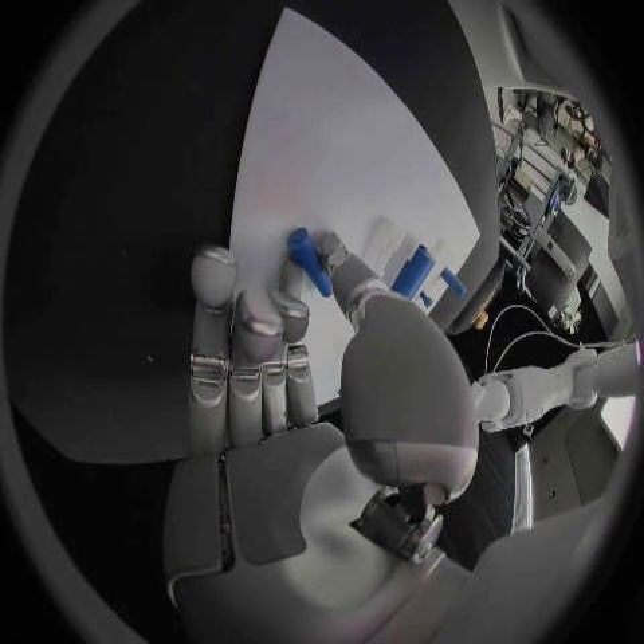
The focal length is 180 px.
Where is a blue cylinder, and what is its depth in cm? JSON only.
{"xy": [302, 251], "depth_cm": 11.4}
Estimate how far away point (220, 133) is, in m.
0.063
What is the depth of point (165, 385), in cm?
14.3
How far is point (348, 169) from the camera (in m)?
0.101
